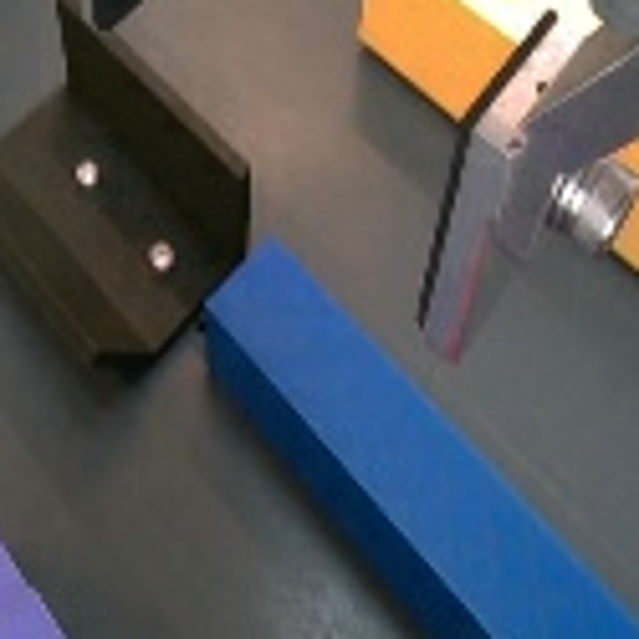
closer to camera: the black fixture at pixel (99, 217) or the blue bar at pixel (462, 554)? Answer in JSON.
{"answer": "blue bar"}

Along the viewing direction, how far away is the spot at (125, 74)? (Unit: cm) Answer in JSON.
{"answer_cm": 33.8}

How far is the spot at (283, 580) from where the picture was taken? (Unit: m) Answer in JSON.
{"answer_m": 0.300}

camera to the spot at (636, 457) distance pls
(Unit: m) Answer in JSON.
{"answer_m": 0.337}

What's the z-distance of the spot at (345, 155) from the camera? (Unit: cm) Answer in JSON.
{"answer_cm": 38.9}

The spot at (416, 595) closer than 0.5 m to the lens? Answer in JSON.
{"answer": true}

